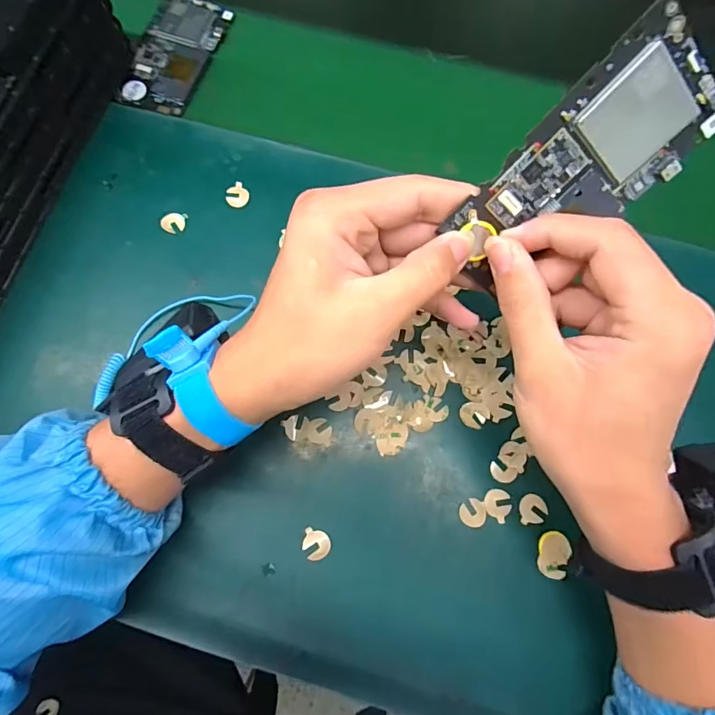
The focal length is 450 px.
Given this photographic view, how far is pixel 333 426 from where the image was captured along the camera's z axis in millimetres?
307

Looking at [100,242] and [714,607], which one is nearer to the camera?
[714,607]

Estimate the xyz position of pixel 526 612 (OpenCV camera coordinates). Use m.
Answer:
(0.105, 0.159, 0.284)

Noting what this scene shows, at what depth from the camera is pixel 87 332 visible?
0.32m

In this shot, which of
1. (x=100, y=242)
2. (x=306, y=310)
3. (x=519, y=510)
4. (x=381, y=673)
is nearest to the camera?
(x=306, y=310)

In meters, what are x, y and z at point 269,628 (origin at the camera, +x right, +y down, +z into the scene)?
(-0.055, 0.167, 0.278)

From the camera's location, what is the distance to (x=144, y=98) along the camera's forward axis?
0.38 meters

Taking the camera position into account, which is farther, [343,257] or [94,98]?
[94,98]

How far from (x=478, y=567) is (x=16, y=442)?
0.903 feet

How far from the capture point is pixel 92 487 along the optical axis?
22.1 cm

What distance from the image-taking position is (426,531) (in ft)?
0.97

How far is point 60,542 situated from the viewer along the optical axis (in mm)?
207

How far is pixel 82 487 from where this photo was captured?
219 mm

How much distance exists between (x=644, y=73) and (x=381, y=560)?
28.5 cm

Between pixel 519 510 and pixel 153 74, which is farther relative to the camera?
pixel 153 74

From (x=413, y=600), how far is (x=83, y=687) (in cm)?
34.1

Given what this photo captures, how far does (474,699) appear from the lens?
27.2cm

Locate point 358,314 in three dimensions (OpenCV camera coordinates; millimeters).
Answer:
(0, -19, 196)

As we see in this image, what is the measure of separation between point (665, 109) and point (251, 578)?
32.9 centimetres

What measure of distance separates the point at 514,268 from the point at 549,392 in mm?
59

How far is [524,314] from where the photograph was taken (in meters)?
0.21

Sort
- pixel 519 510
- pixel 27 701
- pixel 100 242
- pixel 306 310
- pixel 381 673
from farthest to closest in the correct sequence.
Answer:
pixel 27 701, pixel 100 242, pixel 519 510, pixel 381 673, pixel 306 310

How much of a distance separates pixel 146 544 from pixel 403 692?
6.80 inches
